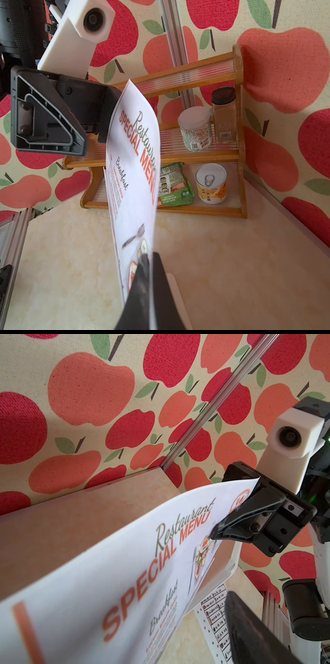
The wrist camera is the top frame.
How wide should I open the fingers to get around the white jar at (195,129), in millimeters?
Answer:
Close to 61 millimeters.
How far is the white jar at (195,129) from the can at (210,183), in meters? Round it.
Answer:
0.14 meters
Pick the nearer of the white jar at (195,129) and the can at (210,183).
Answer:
Pretty sure it's the white jar.
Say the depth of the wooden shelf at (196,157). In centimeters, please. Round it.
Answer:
Its depth is about 40 centimeters.
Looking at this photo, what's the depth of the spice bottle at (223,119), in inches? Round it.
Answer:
15 inches, roughly.
